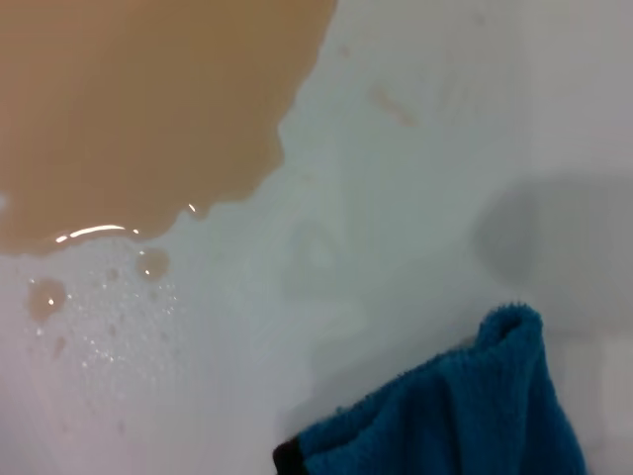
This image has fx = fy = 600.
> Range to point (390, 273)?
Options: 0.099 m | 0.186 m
0.186 m
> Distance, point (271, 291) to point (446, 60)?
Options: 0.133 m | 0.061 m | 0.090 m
0.090 m
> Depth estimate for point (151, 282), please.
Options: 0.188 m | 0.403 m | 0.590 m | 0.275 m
0.188 m
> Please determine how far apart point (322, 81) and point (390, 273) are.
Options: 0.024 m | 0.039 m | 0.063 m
0.063 m
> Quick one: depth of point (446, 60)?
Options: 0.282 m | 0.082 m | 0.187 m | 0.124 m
0.187 m
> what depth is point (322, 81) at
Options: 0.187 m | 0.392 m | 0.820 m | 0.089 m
0.187 m
